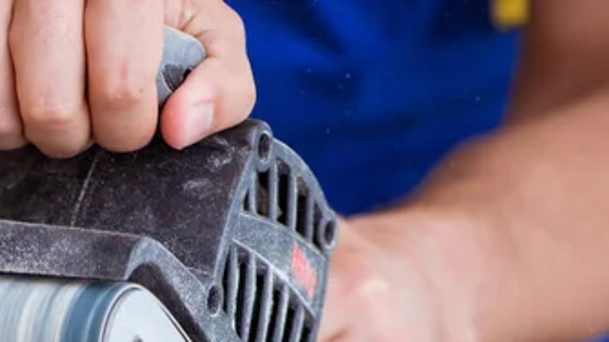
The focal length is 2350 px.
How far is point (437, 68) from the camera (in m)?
0.799
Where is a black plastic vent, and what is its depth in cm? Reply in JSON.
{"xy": [266, 315], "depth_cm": 69.8}
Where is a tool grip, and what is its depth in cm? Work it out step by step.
Position in the image: (177, 60)
Endpoints: (160, 106), (188, 35)
Apparent span = √((188 - 160)² + (106 - 35)²) = 76 px
Real span ≈ 2.2 cm
Depth = focal length × real span / apparent span = 2350 × 2.2 / 76 = 68.0 cm
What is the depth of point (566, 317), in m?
0.777
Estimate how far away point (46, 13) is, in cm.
67.0
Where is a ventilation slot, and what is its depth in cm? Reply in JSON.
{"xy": [259, 310], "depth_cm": 69.8}
